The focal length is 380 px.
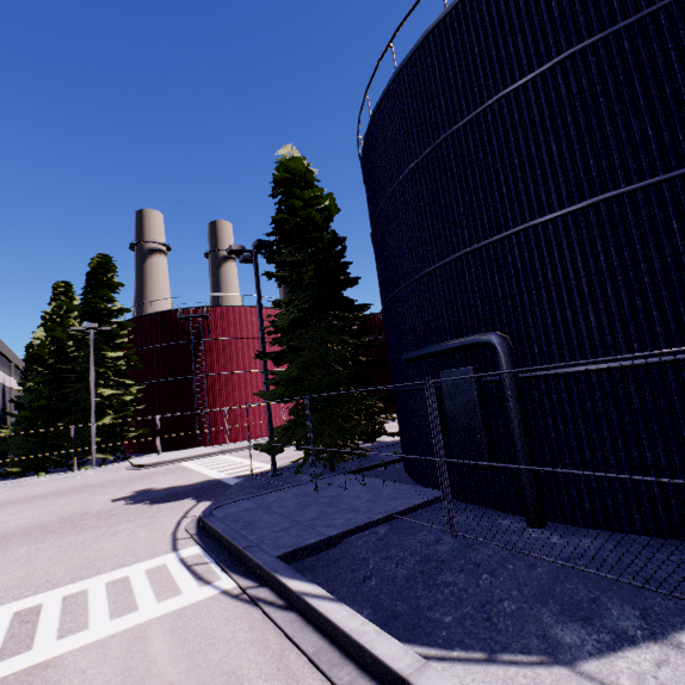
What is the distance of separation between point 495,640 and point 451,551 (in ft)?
6.74

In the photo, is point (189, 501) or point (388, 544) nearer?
point (388, 544)

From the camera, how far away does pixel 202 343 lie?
3348cm

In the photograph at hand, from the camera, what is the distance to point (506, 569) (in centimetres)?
619

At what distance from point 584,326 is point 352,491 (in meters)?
7.68

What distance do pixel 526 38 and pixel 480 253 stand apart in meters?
4.57

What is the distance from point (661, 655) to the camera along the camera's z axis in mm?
4213

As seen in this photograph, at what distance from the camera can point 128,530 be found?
11256 millimetres

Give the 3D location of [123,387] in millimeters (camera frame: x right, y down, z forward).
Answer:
(-17758, 3580, 31062)

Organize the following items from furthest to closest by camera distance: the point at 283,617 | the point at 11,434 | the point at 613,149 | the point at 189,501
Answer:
the point at 11,434, the point at 189,501, the point at 613,149, the point at 283,617

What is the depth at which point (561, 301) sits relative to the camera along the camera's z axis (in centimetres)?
757

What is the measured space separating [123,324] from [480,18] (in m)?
31.9

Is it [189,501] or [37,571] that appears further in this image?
[189,501]

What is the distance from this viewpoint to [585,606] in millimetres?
5082

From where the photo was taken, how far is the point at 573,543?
6732 mm

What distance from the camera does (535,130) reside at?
26.0ft

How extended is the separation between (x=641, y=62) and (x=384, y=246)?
24.7ft

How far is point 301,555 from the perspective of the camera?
7671mm

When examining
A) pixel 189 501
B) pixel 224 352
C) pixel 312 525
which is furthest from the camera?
pixel 224 352

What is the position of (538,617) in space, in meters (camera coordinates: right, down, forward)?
(2.62, 3.66, 5.18)

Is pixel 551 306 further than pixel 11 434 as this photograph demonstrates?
No

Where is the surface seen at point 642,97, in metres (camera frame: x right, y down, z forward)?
(5.42, -4.44, 6.80)

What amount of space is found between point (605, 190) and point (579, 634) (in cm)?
711
